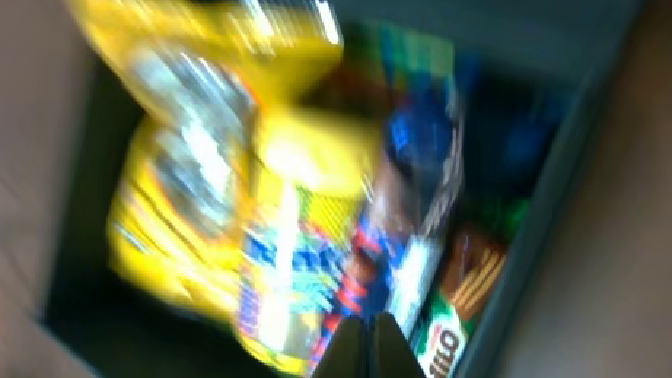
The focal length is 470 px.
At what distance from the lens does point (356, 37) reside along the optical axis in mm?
190

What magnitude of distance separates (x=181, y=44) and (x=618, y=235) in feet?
0.602

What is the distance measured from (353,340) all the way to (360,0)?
10.0 cm

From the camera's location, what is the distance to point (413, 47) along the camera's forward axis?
17.7cm

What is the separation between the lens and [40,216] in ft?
1.244

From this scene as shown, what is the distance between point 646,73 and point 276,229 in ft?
0.482

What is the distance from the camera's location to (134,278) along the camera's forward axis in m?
0.255

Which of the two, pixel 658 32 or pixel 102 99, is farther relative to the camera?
pixel 102 99

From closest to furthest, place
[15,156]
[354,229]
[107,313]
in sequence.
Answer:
[354,229] < [107,313] < [15,156]

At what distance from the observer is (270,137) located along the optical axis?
162mm

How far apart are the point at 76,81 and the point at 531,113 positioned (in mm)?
318

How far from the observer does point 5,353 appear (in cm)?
42.1

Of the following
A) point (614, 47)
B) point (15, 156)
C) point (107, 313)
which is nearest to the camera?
point (614, 47)

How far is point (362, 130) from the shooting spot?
0.506 ft

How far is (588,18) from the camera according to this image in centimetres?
11.0

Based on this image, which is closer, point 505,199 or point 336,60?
point 505,199

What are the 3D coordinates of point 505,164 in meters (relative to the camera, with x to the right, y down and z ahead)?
(0.056, -0.008, 0.153)

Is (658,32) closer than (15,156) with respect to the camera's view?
Yes

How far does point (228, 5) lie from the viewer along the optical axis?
17.7 cm

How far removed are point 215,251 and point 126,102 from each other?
0.093m

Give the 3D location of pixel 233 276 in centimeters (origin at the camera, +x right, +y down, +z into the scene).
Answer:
(-3.9, 3.4, 18.8)

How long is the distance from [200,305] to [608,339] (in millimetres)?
183

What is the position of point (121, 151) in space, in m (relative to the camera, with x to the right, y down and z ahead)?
(-0.105, -0.019, 0.238)
